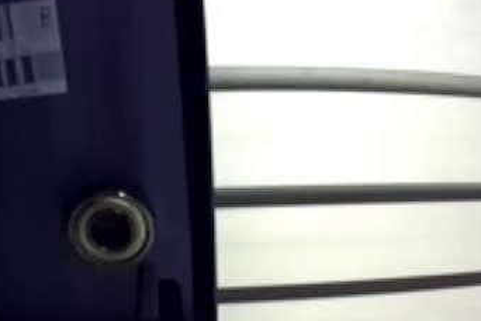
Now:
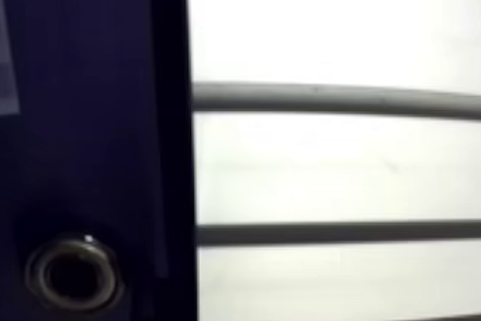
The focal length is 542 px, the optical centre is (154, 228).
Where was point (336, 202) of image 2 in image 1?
[332, 167]
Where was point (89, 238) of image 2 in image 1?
[122, 194]
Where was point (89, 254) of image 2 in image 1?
[123, 208]
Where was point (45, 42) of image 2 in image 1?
[90, 34]
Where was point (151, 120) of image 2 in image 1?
[176, 97]
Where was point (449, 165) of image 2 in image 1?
[428, 135]
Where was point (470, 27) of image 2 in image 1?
[438, 16]
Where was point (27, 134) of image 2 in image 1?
[73, 109]
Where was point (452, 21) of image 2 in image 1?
[422, 12]
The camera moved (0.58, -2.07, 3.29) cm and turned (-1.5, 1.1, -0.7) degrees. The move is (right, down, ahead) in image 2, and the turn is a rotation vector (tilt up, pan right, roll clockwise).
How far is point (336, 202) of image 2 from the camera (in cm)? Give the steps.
Same point in image 1: (332, 167)
Lens distortion: too large to triangulate
Depth ≈ 18.0 cm
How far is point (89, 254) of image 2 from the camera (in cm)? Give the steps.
Same point in image 1: (123, 208)
Lens distortion: small
With the camera's turn undone = (123, 208) rotated by (1.5, -1.1, 0.7) degrees = (113, 193)
Disparity in y = 193 − 254 = -61 px
Pixels from centre = 193 − 228 = -35 px
Depth = (focal length × move down − pixels from centre × move ahead) ÷ disparity = (542 × (-2.07) − (-35) × 3.29) ÷ (-61) = (-1121.94 − (-115.15)) ÷ (-61) = -1006.79 ÷ (-61) = 16.5 cm
